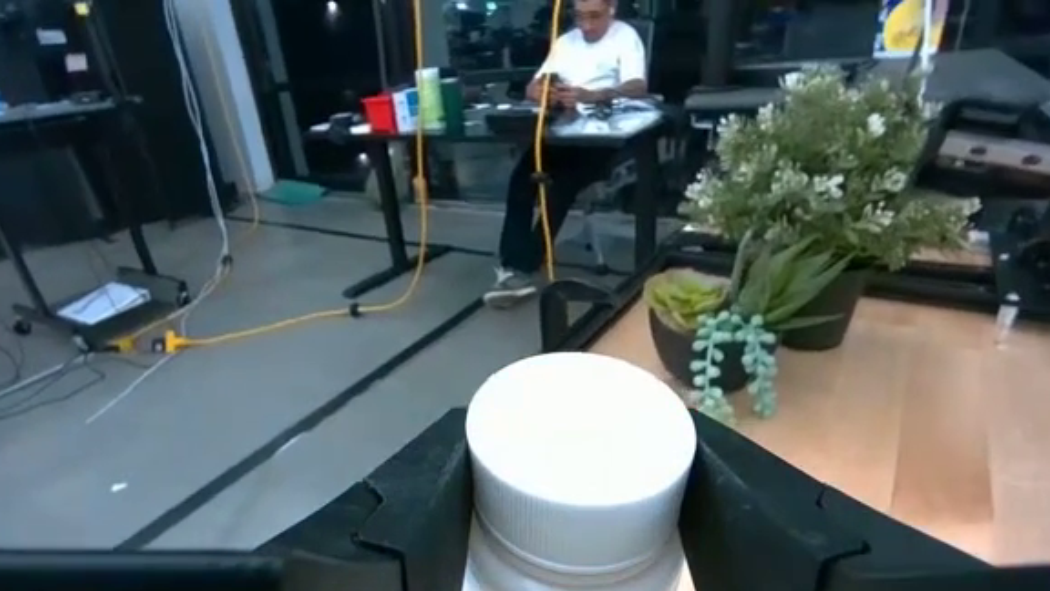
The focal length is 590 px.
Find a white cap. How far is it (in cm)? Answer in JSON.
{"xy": [580, 435], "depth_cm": 9.7}
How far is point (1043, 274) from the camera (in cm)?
52.2
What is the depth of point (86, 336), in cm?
255.7
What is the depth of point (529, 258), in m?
2.578
